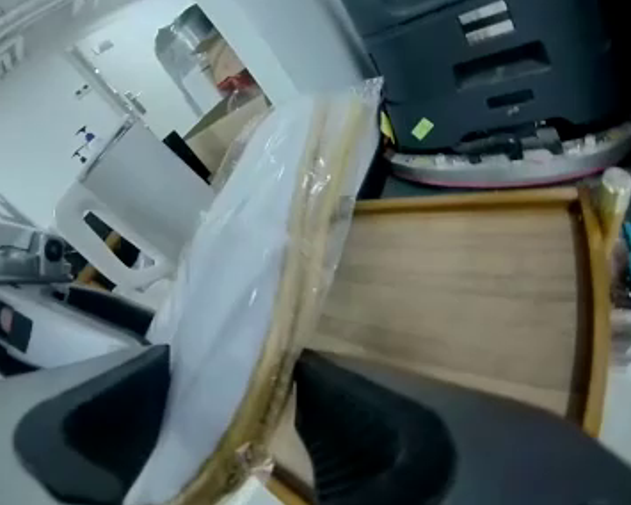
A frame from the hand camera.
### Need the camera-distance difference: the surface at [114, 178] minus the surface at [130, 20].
roughly -71.9 inches

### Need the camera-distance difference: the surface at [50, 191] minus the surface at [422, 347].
roughly 60.9 inches

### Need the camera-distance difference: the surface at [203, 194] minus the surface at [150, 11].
roughly -74.0 inches

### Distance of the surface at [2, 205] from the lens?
roughly 4.6 inches

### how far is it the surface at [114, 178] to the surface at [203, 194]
roughly 5.0 inches

